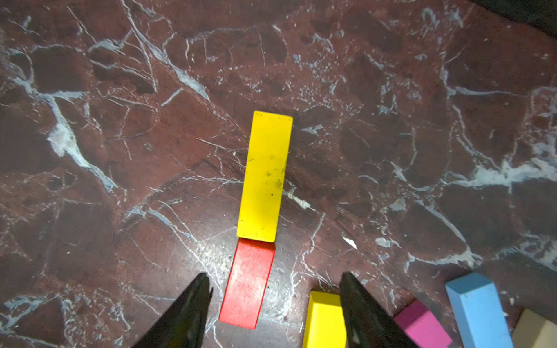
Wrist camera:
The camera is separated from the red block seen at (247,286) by 14.9 cm.
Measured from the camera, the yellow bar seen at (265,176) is 14.7 cm away.
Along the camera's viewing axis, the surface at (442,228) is 16.5 cm out.
